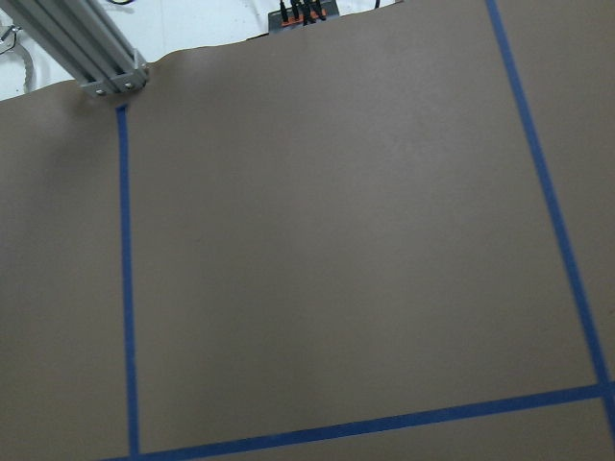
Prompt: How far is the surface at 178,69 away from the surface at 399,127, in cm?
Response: approximately 24.9 cm

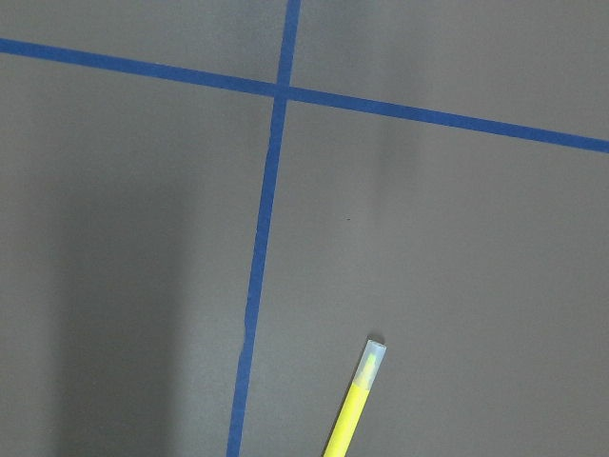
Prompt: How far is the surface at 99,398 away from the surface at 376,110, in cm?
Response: approximately 30.9 cm

